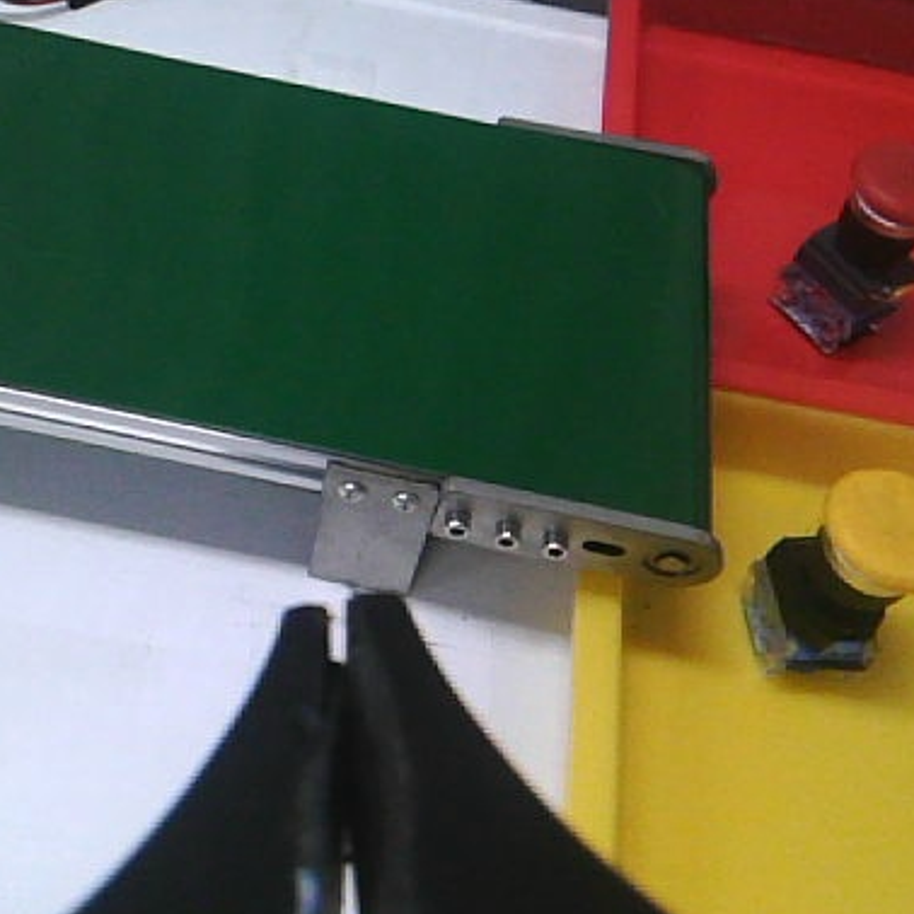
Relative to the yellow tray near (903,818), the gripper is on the left.
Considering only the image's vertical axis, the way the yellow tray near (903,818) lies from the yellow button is down.
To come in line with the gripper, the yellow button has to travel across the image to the left.
